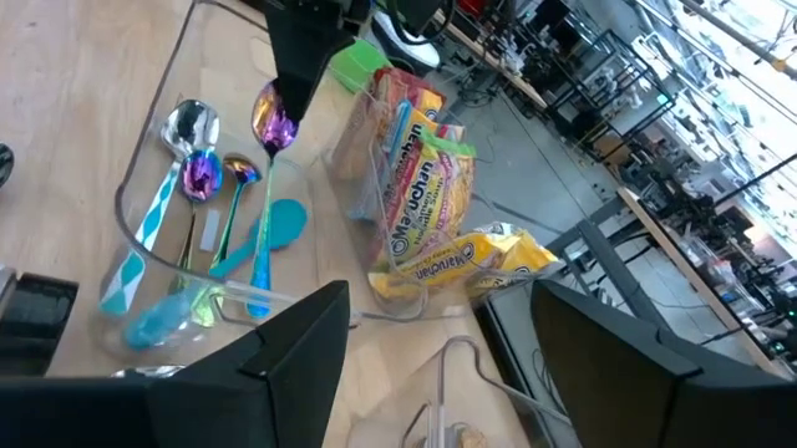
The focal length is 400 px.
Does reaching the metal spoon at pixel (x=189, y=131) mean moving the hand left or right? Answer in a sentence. To reach the metal spoon at pixel (x=189, y=131), the hand has to go left.
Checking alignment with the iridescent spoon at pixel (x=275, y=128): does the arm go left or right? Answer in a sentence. The iridescent spoon at pixel (x=275, y=128) is positioned to the gripper's left.
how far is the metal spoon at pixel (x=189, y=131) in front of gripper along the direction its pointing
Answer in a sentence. Measured along the approach axis, the fingertips are short of the metal spoon at pixel (x=189, y=131) by 23.5 centimetres.
